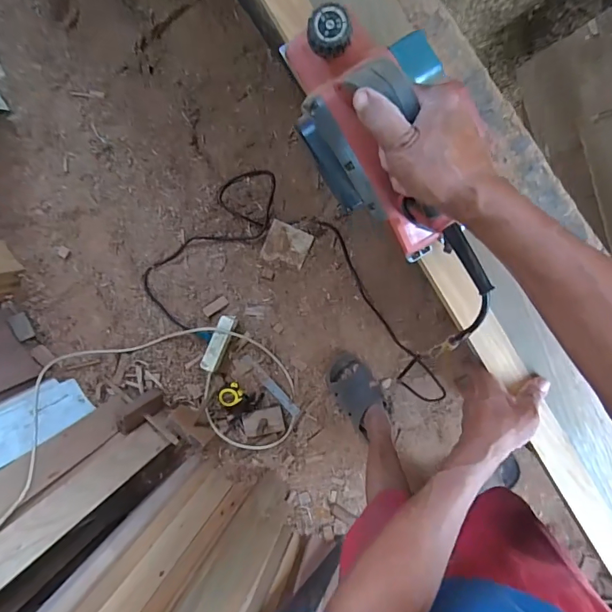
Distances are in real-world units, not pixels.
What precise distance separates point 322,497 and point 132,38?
55.37 inches

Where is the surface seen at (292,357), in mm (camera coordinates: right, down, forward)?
(-39, 146, 1201)

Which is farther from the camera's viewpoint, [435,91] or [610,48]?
[610,48]

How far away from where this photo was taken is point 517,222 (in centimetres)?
30.2

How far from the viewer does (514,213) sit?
30.4 centimetres

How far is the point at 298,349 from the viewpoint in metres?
1.199

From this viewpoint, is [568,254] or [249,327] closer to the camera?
[568,254]

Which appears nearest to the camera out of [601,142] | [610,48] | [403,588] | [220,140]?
[403,588]

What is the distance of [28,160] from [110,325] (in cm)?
52.7

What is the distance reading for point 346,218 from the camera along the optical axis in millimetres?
1116

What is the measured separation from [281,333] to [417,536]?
0.819m

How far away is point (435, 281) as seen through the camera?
1.644 ft

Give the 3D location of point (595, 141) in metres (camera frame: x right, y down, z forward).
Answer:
(0.522, -0.297, 0.761)

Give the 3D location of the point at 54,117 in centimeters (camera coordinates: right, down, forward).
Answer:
(-71.6, -53.5, 119.8)

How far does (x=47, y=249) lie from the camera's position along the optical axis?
123.3cm

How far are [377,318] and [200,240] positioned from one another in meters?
0.544

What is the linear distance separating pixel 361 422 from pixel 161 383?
58.1 cm

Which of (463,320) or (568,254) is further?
(463,320)

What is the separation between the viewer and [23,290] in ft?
4.100

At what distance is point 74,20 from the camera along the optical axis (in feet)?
3.901

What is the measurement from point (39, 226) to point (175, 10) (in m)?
0.720

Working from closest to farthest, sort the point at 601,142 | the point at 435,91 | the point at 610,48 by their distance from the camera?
the point at 435,91
the point at 610,48
the point at 601,142

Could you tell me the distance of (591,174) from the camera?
0.793m
